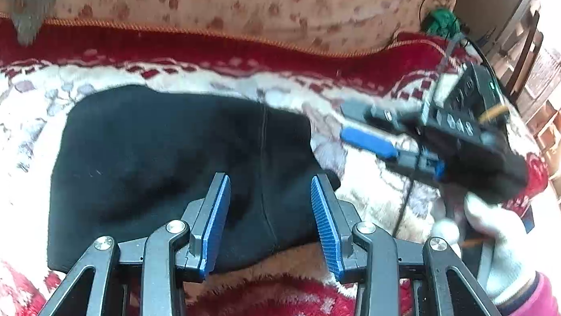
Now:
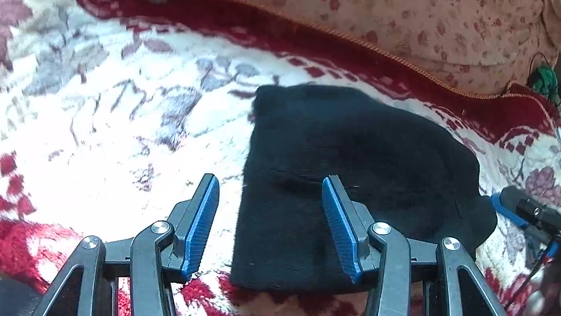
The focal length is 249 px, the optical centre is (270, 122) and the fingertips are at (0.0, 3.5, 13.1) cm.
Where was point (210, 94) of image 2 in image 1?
[52, 119]
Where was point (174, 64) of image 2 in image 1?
[31, 100]
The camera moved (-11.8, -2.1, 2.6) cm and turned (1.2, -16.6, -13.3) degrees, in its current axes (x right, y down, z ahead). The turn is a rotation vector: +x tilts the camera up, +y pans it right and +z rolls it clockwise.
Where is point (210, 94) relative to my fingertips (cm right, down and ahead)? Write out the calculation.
Same point in image 1: (52, 119)
Lens distortion: too large to triangulate
Depth by eye ≈ 24.8 cm
Right of the camera ≈ -6.2 cm
Down from the camera ≈ -2.8 cm
Offset = (right, down, depth) − fingertips = (-6.2, -2.8, 24.8) − (0.0, 3.5, 13.1) = (-6.2, -6.3, 11.7) cm
Between the fingers? no
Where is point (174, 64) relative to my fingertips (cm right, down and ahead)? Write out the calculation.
Same point in image 1: (31, 100)
Lens distortion: too large to triangulate
Depth by eye ≈ 27.1 cm
Right of the camera ≈ -11.2 cm
Down from the camera ≈ -6.8 cm
Offset = (right, down, depth) − fingertips = (-11.2, -6.8, 27.1) − (0.0, 3.5, 13.1) = (-11.2, -10.3, 14.0) cm
Between the fingers? no
